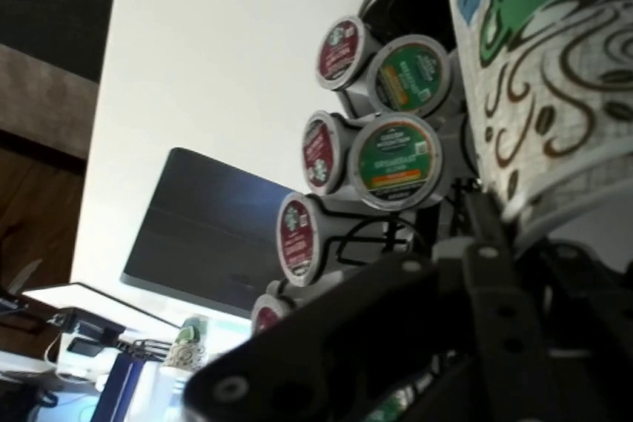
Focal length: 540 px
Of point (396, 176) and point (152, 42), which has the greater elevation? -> Point (396, 176)
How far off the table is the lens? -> 33.1 centimetres
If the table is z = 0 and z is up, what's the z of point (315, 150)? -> 14.8 centimetres
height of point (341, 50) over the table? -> 8.0 centimetres
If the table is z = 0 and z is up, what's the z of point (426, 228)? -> 18.2 centimetres
